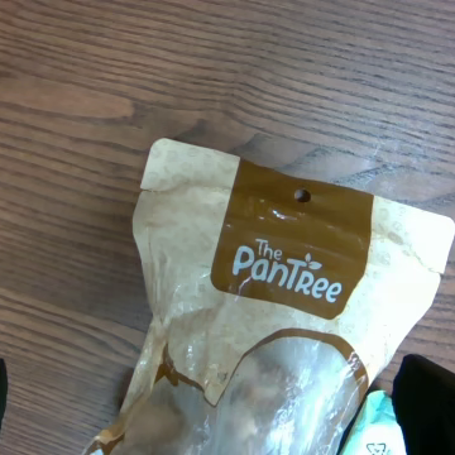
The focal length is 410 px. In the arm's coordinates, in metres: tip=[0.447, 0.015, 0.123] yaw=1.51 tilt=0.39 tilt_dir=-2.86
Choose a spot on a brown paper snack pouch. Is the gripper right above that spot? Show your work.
Brown paper snack pouch: at (292, 263)
Going straight down, the gripper lands at: (219, 286)
Error right in the image ≈ 0.031 m
Error up in the image ≈ 0.011 m
Image right, in the arm's axes = (cos(yaw), sin(yaw)) = (cos(1.51), sin(1.51)) = (0.061, 0.998)
Image up, in the arm's axes = (-sin(yaw), cos(yaw)) = (-0.998, 0.061)
Move = error right * image right + error up * image up = 0.031 * (0.061, 0.998) + 0.011 * (-0.998, 0.061) = (-0.009, 0.032) m
Goal = tip + move = (0.447, 0.015) + (-0.009, 0.032) = (0.438, 0.047) m
Distance to move = sqrt((-0.009)^2 + 0.032^2) = 0.033 m
Lined up (within 0.02 m)? 0.033 >= 0.02, so no
